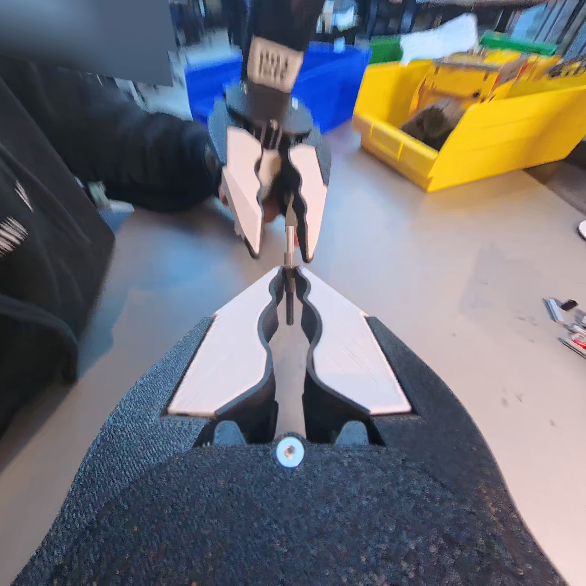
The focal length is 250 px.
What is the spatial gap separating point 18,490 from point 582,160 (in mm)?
736

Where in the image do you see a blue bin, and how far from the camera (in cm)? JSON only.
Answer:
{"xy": [333, 79], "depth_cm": 41.7}

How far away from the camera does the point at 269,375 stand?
0.239ft

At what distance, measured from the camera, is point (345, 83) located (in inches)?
17.86

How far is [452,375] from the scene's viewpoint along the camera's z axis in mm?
185

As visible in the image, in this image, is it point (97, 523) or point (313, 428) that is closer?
point (97, 523)

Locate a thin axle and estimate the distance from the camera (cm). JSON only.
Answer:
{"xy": [289, 242], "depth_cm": 15.4}

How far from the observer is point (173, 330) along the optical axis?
0.22m

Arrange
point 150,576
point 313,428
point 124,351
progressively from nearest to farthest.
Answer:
point 150,576, point 313,428, point 124,351

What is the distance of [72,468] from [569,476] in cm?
30.2

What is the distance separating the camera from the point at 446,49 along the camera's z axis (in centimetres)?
49.9

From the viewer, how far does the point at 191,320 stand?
0.22 meters

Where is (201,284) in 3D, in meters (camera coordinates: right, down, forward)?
(-0.094, -0.009, 0.252)

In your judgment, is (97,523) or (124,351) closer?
(97,523)

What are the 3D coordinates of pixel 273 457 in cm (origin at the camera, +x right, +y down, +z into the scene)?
(-0.4, 3.4, 5.1)

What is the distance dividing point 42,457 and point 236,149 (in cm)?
24.3

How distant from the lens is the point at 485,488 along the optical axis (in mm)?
50

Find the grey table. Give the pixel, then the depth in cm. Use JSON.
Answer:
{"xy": [412, 285], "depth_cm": 24.2}

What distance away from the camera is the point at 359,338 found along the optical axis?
0.281 feet

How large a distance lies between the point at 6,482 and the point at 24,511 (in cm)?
2.5
